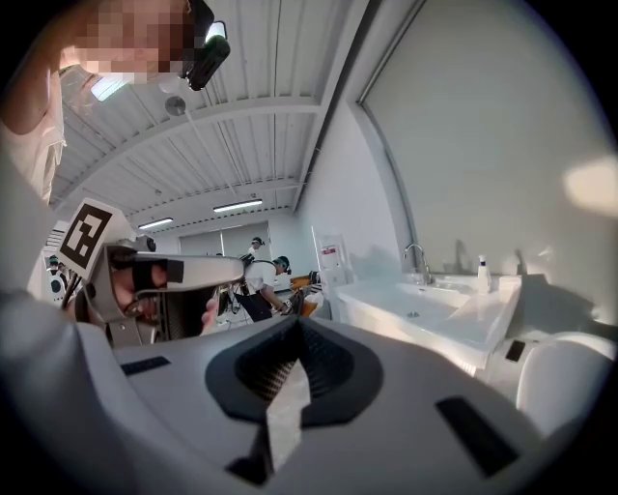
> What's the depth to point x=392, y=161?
Looks like 3.4 feet.
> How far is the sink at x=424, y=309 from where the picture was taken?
Approximately 1.9 feet.
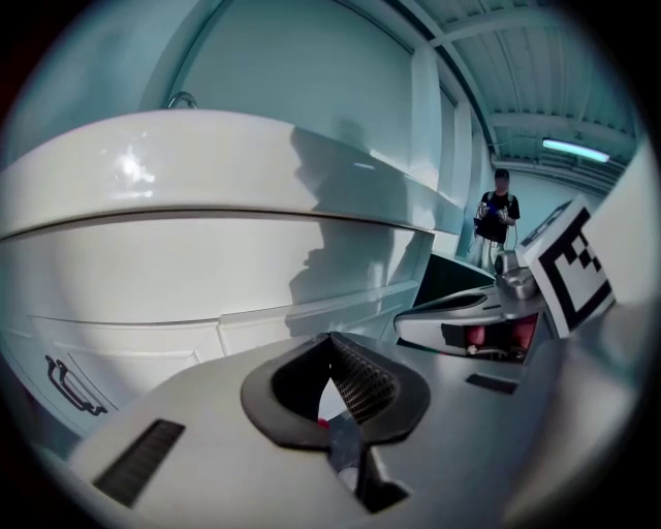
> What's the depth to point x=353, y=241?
Looks like 0.5 feet.
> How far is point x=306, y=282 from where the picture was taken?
Approximately 0.5 feet.
